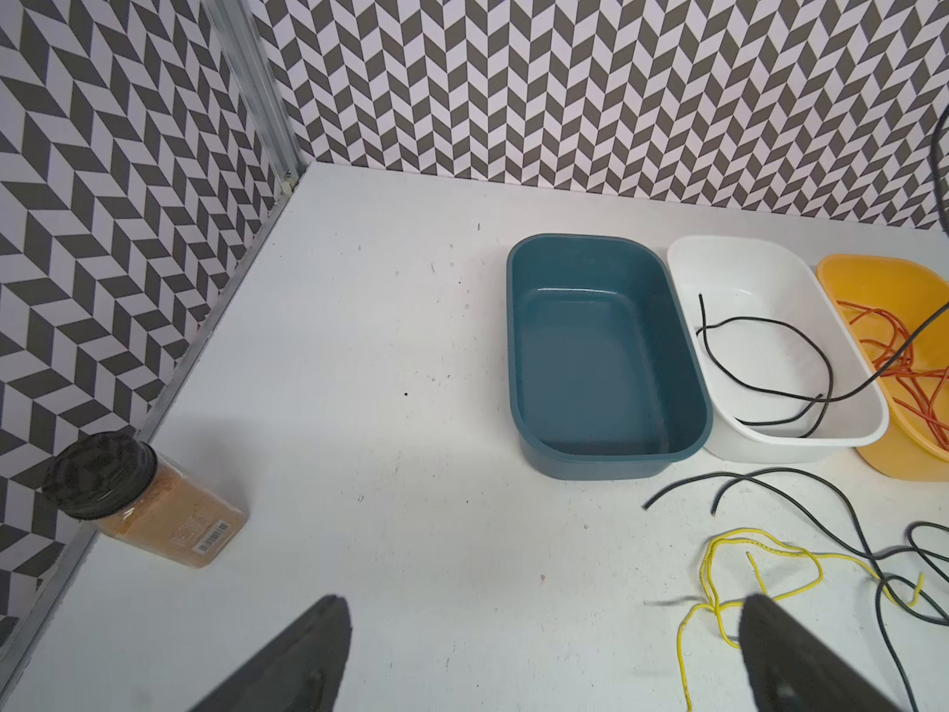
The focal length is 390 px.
<question>Because of the spice jar, which side of the frame is the risky lane, right or left?</question>
<answer>left</answer>
<question>If the image gets a direction arrow showing which way the gripper must move to reach the spice jar, does it point right or left?</question>
<answer>left</answer>
